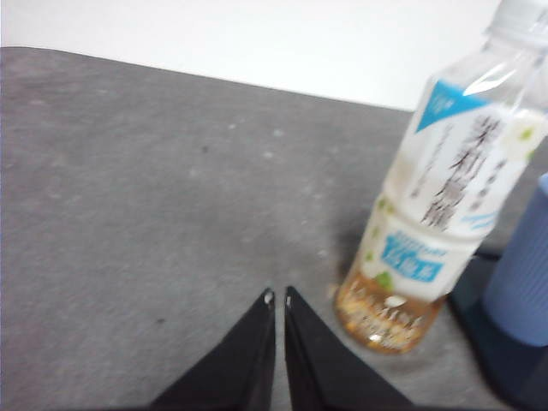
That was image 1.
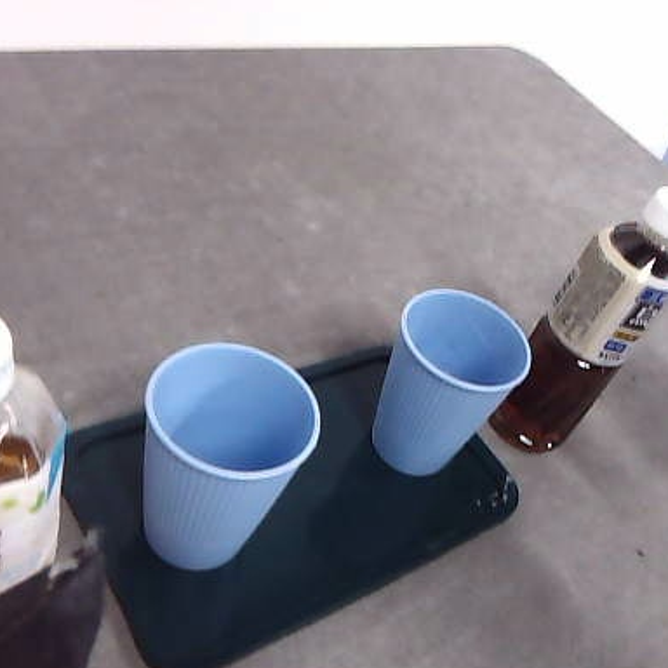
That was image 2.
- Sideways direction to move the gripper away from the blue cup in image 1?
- left
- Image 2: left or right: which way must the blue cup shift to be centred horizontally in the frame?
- right
